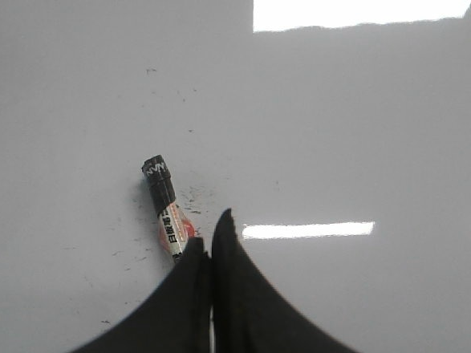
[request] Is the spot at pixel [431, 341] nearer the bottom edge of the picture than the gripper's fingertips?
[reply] Yes.
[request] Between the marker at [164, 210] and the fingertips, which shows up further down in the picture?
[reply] The fingertips.
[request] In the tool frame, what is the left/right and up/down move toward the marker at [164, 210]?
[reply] Left: 3.6 cm / down: 6.3 cm.
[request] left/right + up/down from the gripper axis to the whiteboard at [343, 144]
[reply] Right: 11.6 cm / down: 2.4 cm.
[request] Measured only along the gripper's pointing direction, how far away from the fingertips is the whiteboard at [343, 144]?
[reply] 23.6 cm.
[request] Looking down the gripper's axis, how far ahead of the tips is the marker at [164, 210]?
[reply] 18.6 cm.
